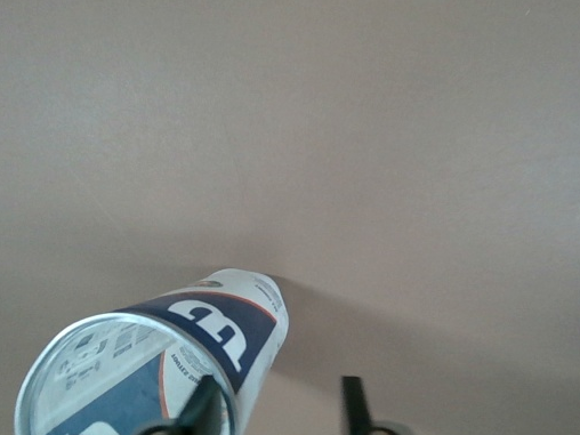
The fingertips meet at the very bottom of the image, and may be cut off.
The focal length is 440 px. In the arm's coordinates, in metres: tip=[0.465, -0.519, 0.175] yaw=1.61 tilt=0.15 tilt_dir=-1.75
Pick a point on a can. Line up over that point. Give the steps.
Can: pixel (122, 370)
Spot straight below the gripper: (327, 316)
Error right in the image ≈ -0.083 m
Error up in the image ≈ 0.003 m
Image right, in the arm's axes = (cos(yaw), sin(yaw)) = (cos(1.61), sin(1.61)) = (-0.039, 0.999)
Image up, in the arm's axes = (-sin(yaw), cos(yaw)) = (-0.999, -0.039)
Move = error right * image right + error up * image up = -0.083 * (-0.039, 0.999) + 0.003 * (-0.999, -0.039) = (0.000, -0.083) m
Goal = tip + move = (0.465, -0.519) + (0.000, -0.083) = (0.465, -0.602) m
Length of the move = sqrt(0.000^2 + (-0.083)^2) = 0.083 m
Lined up before moving (within 0.02 m)? 0.083 >= 0.02, so no
